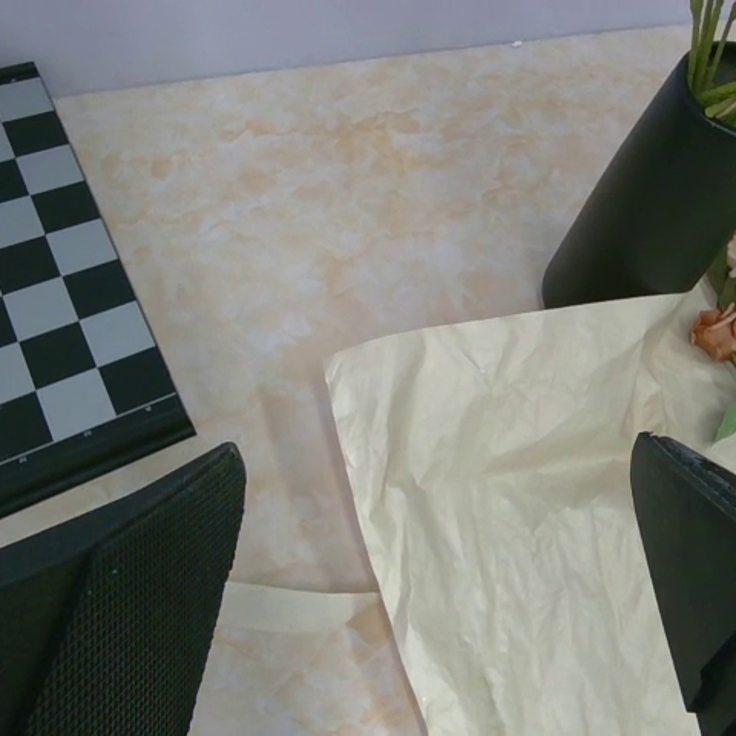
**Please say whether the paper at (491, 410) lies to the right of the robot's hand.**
yes

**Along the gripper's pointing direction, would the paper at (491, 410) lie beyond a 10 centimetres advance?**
yes

